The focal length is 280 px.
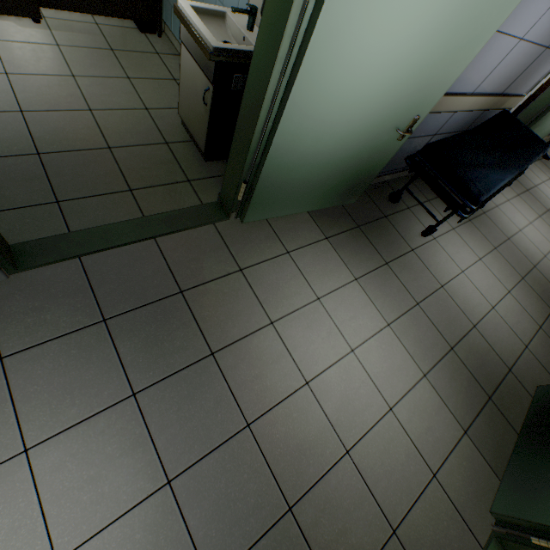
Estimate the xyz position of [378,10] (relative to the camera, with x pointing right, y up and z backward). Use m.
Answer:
(0.50, 1.28, -1.33)

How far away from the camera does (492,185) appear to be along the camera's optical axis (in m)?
2.70

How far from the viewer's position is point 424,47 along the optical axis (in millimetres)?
1652

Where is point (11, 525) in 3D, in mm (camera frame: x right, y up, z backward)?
(-1169, -1112, -1221)

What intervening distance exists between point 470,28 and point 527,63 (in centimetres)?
214

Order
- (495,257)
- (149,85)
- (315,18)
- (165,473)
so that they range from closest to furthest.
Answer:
(315,18), (165,473), (149,85), (495,257)

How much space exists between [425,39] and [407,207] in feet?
7.06

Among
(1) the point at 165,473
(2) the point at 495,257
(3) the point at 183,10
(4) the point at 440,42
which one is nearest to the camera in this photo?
(1) the point at 165,473

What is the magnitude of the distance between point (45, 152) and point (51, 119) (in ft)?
1.35

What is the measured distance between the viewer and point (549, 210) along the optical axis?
506 cm

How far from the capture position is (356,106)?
1.83 metres

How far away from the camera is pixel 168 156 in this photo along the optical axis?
101 inches

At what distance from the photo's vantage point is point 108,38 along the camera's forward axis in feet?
10.3

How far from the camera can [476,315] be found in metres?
2.96

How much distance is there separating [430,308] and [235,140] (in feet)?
7.89

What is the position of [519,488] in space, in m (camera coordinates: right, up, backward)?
(1.73, -1.51, -1.94)

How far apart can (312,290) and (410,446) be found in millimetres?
1352

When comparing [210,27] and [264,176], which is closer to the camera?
[264,176]

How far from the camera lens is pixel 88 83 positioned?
2680 millimetres

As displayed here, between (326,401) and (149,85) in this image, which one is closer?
(326,401)

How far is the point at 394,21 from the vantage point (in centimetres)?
142

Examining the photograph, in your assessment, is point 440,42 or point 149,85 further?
point 149,85

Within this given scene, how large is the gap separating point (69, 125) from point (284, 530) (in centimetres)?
337
